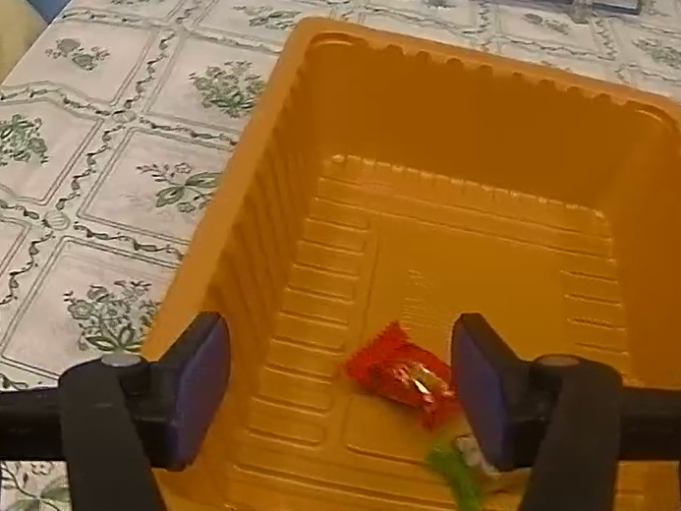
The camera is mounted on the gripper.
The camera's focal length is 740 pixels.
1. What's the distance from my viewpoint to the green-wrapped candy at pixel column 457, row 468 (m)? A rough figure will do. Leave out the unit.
0.25
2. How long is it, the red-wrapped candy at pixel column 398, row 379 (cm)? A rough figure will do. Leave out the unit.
4
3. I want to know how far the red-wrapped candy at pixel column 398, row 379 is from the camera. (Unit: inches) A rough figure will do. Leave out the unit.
10
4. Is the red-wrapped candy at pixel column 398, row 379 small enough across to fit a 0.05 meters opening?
Yep
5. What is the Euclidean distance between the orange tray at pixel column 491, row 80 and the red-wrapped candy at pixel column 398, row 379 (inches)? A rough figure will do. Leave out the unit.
7
